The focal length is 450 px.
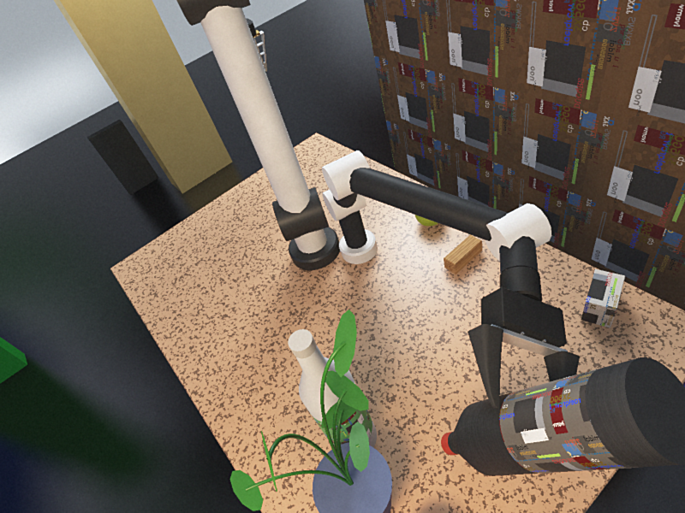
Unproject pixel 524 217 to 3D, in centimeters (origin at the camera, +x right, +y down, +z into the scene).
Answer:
(25.5, -5.5, 62.9)

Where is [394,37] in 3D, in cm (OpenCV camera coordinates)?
(15.3, -64.8, 132.3)

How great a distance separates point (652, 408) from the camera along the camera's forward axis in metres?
0.378

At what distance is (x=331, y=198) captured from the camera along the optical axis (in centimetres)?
88.6

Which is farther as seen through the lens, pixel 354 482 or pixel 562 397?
pixel 354 482

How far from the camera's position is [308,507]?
2.258 feet

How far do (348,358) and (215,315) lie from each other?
652mm

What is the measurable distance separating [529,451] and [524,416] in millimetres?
35

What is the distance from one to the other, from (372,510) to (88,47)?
254.2cm

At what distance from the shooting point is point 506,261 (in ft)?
2.015

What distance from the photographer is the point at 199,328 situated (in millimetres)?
986

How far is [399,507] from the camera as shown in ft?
2.163

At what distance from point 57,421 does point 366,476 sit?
186.8cm

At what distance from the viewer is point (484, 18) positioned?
105.4 cm

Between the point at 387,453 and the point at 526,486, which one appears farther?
the point at 387,453

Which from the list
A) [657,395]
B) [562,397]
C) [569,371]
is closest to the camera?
[657,395]

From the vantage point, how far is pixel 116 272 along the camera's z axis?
118.9cm
